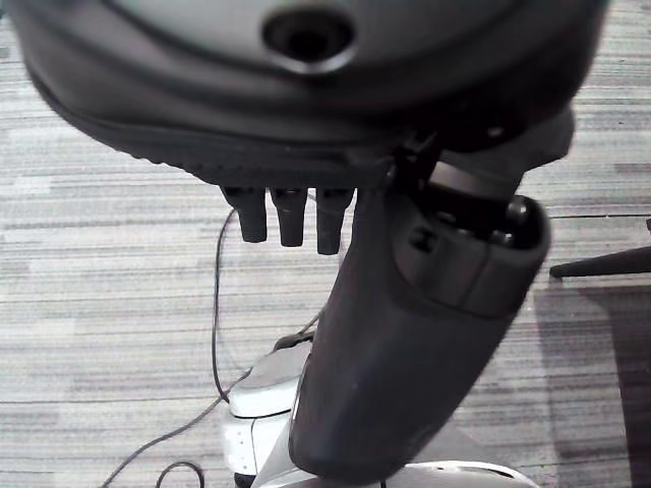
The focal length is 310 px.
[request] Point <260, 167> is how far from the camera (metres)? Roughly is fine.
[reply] I'd estimate 0.07 m.
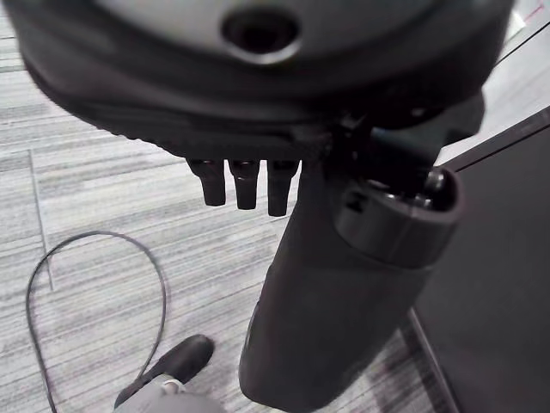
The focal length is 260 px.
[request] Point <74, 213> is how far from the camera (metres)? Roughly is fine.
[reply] I'd estimate 0.56 m.
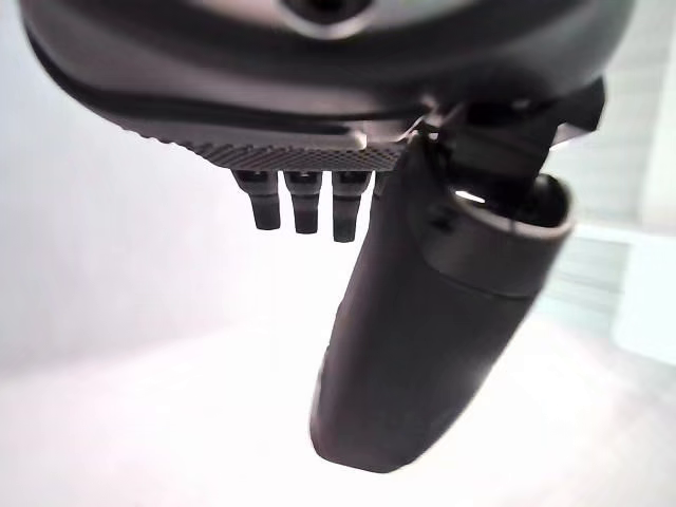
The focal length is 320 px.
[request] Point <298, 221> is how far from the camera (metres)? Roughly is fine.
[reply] I'd estimate 0.14 m.
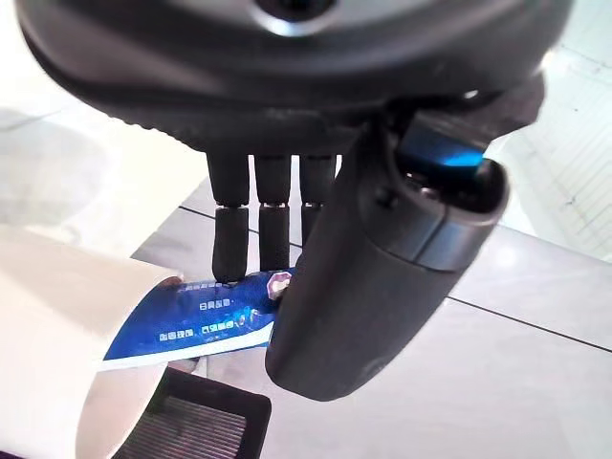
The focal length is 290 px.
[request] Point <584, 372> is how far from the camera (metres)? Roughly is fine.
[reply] I'd estimate 0.63 m.
